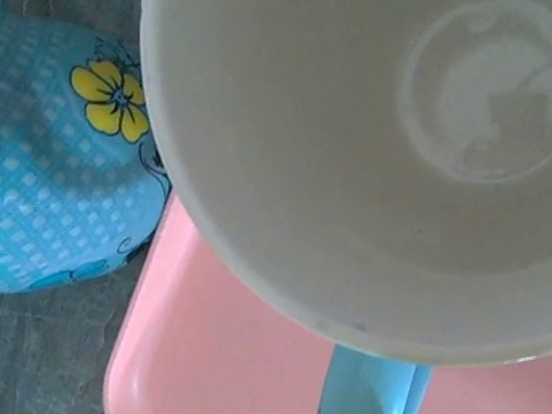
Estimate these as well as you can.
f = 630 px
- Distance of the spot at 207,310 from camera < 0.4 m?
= yes
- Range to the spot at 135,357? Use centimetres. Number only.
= 22.0
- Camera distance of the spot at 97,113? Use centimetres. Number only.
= 17.2
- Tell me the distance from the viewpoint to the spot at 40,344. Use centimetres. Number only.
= 24.6
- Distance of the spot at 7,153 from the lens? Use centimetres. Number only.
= 15.0
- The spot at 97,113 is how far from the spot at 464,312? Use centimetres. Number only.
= 11.8
